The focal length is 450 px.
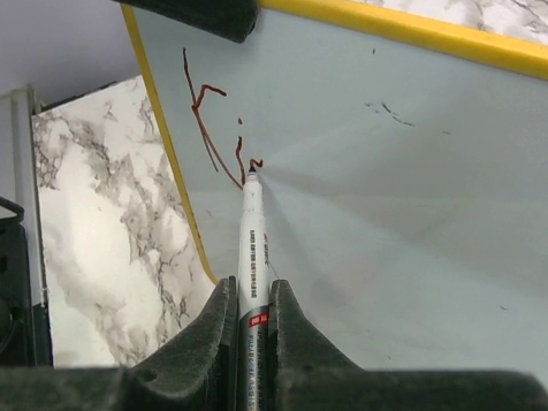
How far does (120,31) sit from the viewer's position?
1.630 feet

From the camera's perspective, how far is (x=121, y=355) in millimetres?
313

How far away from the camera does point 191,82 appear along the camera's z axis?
180 mm

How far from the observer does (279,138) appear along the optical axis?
0.174 m

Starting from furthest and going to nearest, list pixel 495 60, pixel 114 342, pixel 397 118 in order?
pixel 114 342 → pixel 397 118 → pixel 495 60

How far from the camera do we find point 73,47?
0.493 meters

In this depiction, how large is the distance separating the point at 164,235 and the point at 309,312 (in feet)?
0.512

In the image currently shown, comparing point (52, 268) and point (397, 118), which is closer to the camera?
point (397, 118)

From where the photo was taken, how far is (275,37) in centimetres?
14.3

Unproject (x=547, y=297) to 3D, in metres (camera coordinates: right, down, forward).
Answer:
(0.090, 0.030, 0.145)

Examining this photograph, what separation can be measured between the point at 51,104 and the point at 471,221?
1.692 feet

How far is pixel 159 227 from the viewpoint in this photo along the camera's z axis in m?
0.371

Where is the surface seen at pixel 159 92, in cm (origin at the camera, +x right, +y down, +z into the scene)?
(-4.9, -4.8, 19.5)

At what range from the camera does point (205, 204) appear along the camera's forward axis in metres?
0.236

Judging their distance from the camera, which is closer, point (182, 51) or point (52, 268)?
point (182, 51)

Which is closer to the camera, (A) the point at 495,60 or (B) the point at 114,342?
(A) the point at 495,60

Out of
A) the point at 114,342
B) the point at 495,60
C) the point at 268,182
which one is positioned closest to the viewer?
the point at 495,60

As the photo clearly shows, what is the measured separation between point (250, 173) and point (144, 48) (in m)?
0.064

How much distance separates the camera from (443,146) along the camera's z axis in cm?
13.3

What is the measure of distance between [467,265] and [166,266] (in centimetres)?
24.5

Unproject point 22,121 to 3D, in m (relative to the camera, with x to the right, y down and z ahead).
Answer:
(-0.264, -0.088, 0.479)

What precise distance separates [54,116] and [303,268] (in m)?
0.367

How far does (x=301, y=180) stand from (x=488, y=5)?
39.8 centimetres
